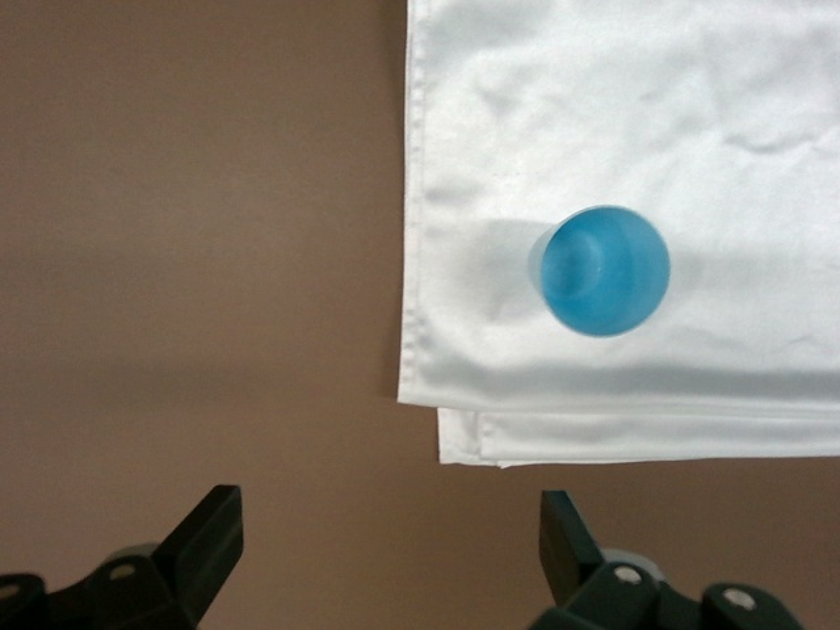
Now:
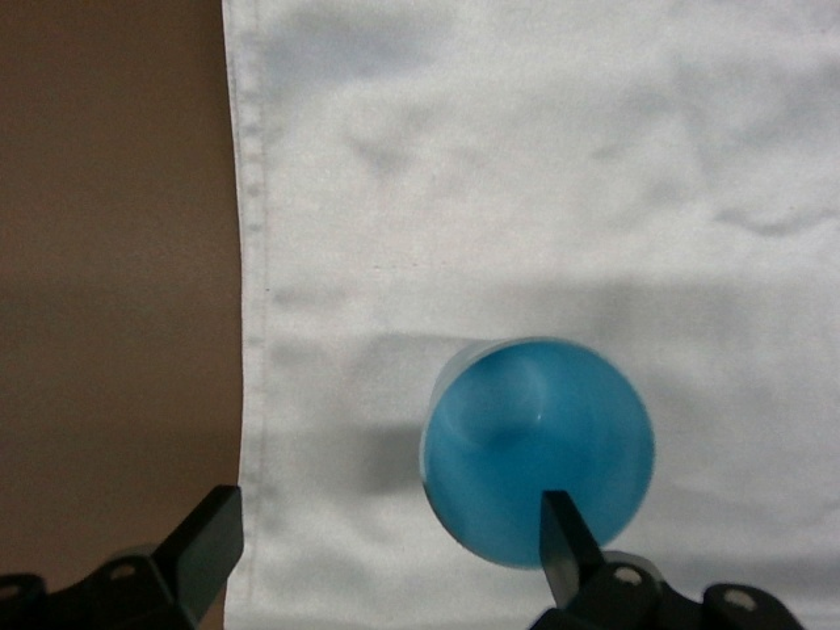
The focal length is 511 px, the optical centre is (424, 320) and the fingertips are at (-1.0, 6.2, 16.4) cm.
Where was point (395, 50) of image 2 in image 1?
[511, 28]
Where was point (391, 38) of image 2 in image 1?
[509, 20]
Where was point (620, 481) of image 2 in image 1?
[649, 293]
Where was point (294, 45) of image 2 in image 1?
[449, 27]
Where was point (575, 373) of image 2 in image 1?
[623, 233]
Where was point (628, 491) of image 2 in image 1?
[654, 296]
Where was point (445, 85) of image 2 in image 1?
[542, 51]
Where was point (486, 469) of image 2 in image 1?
[564, 304]
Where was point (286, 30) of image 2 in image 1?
[445, 18]
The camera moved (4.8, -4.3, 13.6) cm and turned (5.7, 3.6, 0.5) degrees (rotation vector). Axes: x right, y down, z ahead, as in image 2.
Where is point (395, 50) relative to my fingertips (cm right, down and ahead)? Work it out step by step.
Match in image 1: (511, 28)
Lens distortion: small
With the camera's turn undone = (511, 28) rotated by (-5.7, -3.6, -0.5) degrees = (473, 94)
Disparity in x = 473 − 395 = 78 px
Pixels from centre = 473 − 424 = 49 px
Depth = (focal length × move right − pixels from centre × move ahead) / disparity = (511 × 4.8 − 49 × 13.6) / 78 = (2452.8 − 666.4) / 78 = 1786.4 / 78 = 22.9 cm
Right of the camera ≈ -1.3 cm
Down from the camera ≈ -12.3 cm
Offset = (right, down, depth) − fingertips = (-1.3, -12.3, 22.9) − (-1.0, 6.2, 16.4) = (-0.3, -18.5, 6.5) cm
If I closed now, would that point be between the fingertips? no
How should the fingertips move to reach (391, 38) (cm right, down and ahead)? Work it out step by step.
Match in image 1: (509, 20)
Lens distortion: small
With the camera's turn undone = (509, 20) rotated by (-5.7, -3.6, -0.5) degrees = (471, 86)
Disparity in x = 471 − 391 = 80 px
Pixels from centre = 471 − 424 = 47 px
Depth = (focal length × move right − pixels from centre × move ahead) / disparity = (511 × 4.8 − 47 × 13.6) / 80 = (2452.8 − 639.2) / 80 = 1813.6 / 80 = 22.7 cm
Right of the camera = (x − centre x) × depth / focal length = (391 − 424) × 22.7 / 511 = -1.5 cm
Down from the camera = (y − centre y) × depth / focal length = (38 − 320) × 22.7 / 511 = -12.5 cm
Offset = (right, down, depth) − fingertips = (-1.5, -12.5, 22.7) − (-1.0, 6.2, 16.4) = (-0.5, -18.7, 6.3) cm
If I closed now, would that point be between the fingertips? no
